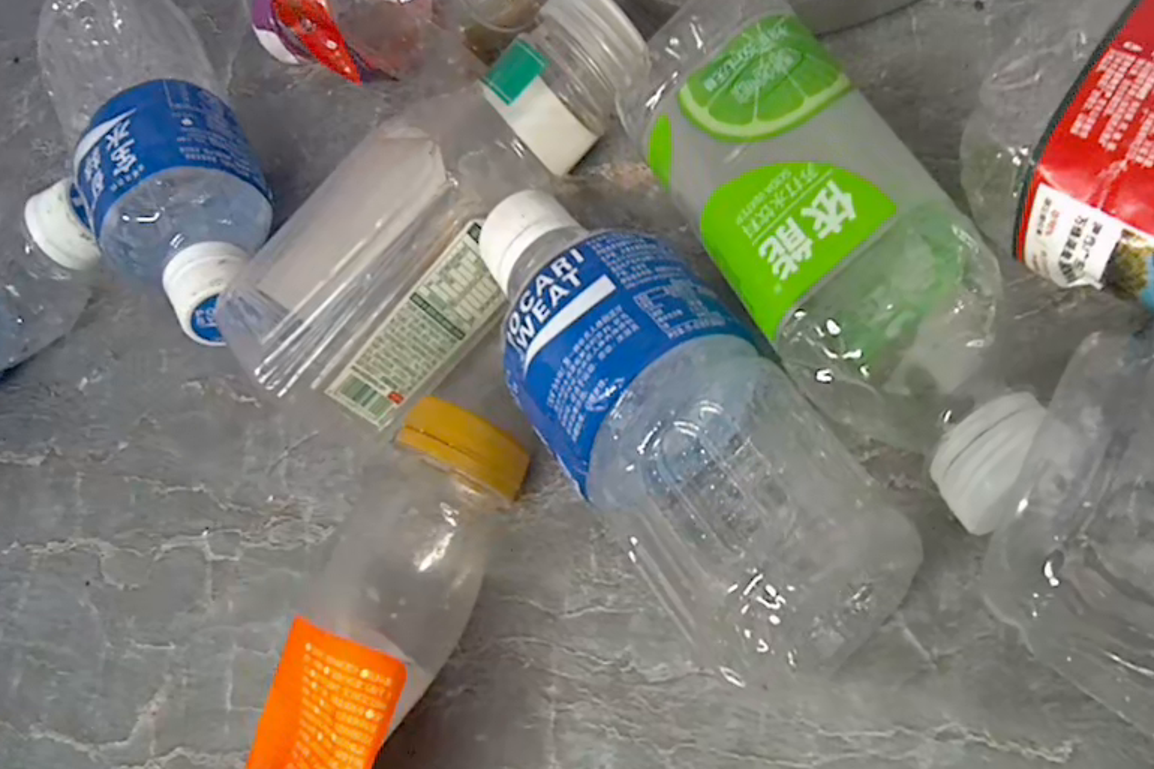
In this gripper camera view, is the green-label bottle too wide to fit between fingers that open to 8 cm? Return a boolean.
False
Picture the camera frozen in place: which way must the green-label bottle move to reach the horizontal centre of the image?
Left.
